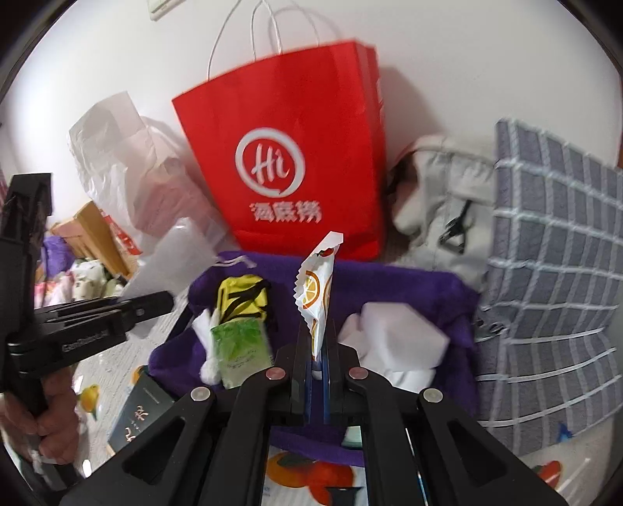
- the spot at (166, 121) vs the spot at (250, 454) nearer: spot at (250, 454)
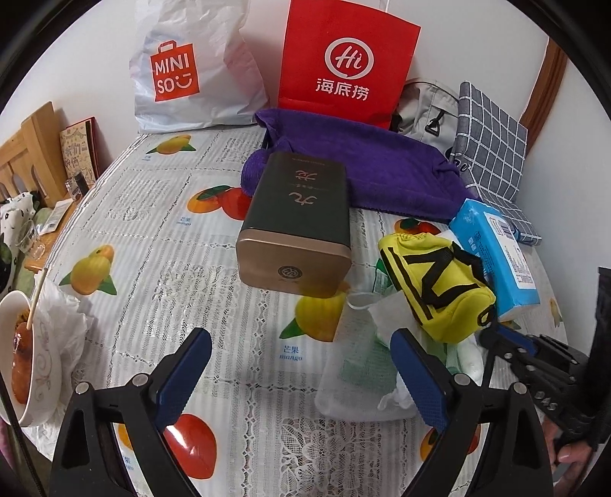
- the spot at (485, 177) vs the spot at (192, 233) nearer: spot at (192, 233)
